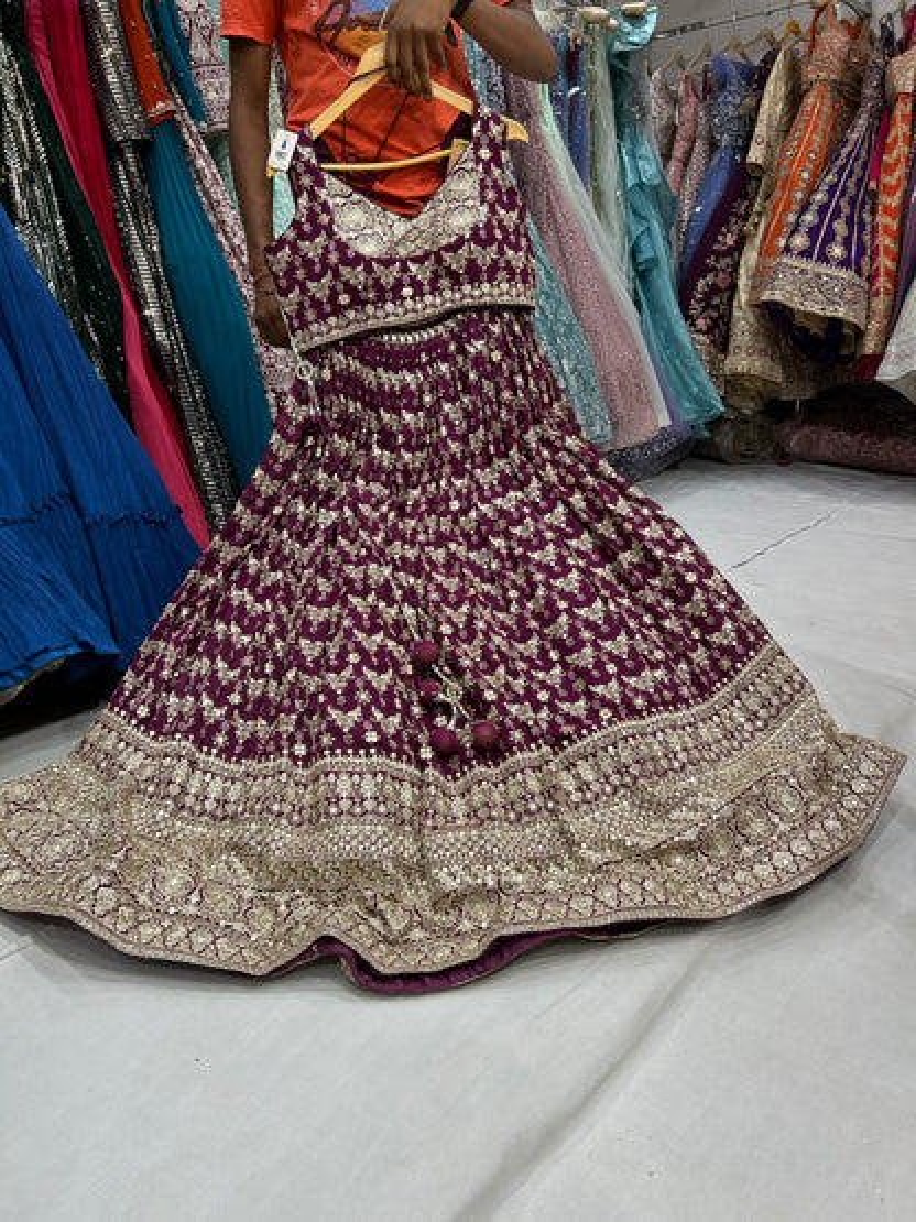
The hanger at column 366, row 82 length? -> Approximately 0.37 m
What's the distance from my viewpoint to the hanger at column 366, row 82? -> Approximately 2.79 m
